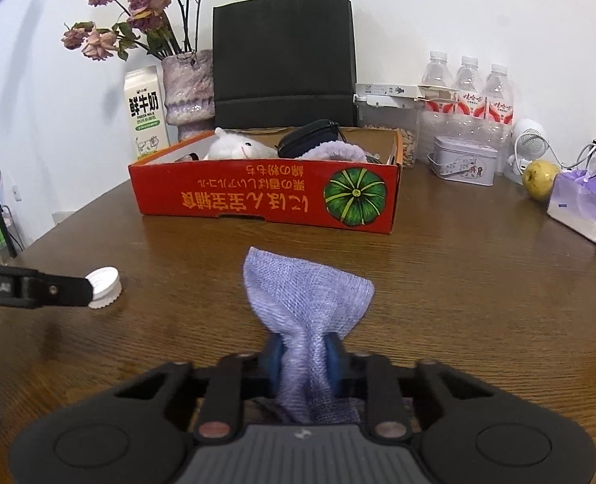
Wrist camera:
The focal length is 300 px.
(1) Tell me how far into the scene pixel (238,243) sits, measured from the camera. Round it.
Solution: 29 cm
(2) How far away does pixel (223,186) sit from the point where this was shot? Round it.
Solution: 31 cm
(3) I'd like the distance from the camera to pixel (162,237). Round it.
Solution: 31 cm
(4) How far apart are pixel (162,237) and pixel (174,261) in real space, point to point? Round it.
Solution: 6 cm
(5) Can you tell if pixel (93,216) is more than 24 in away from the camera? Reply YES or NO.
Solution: NO
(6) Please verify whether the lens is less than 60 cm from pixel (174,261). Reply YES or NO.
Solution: YES
